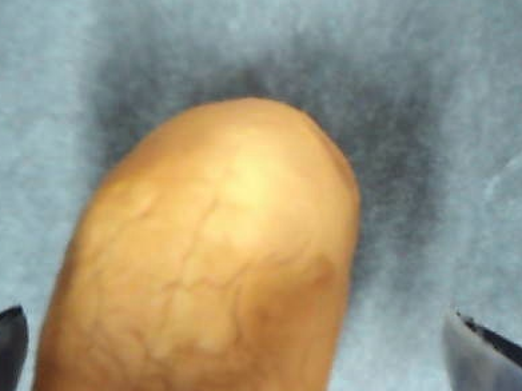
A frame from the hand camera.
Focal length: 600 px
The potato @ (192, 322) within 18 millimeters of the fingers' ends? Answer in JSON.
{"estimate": false}
